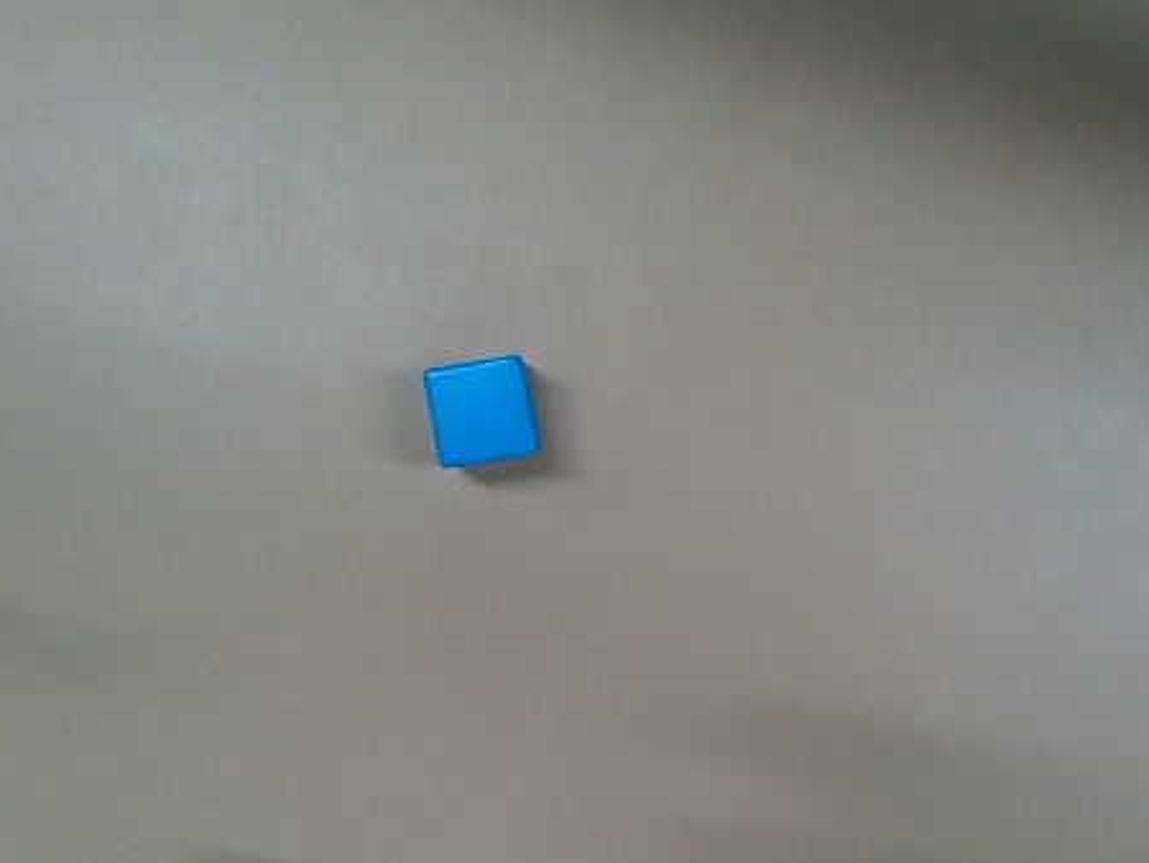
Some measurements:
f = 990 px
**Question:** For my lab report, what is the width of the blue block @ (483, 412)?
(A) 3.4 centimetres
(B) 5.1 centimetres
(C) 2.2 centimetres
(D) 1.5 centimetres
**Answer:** B

